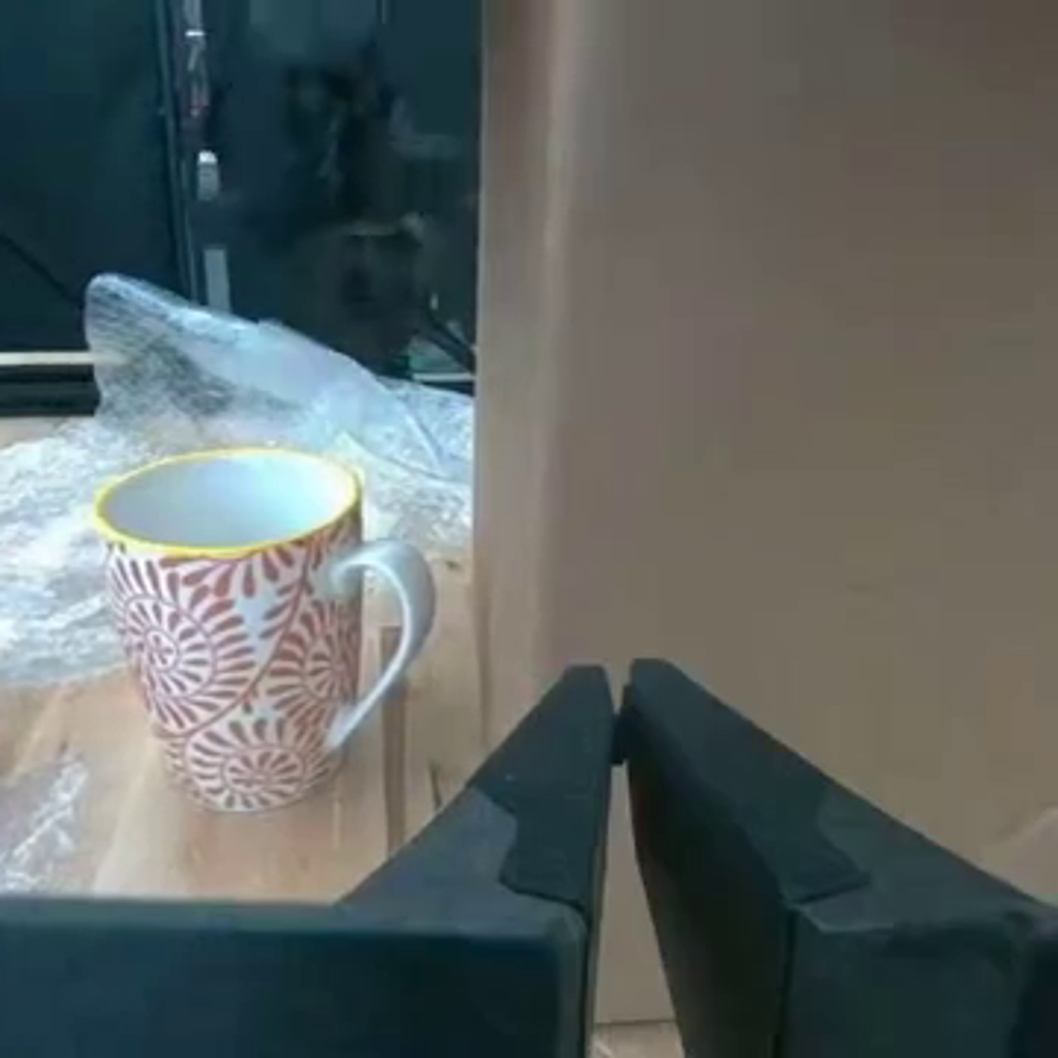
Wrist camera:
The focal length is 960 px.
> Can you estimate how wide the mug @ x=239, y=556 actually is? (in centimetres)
Just about 10.1 centimetres.
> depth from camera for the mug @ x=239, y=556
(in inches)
11.1 inches, roughly.
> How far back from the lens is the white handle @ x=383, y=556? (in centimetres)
Somewhere near 31.7 centimetres.
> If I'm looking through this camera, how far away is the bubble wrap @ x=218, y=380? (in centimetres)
About 57.7 centimetres.
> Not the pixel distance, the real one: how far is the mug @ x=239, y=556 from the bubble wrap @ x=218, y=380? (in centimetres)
They're about 32.8 centimetres apart.
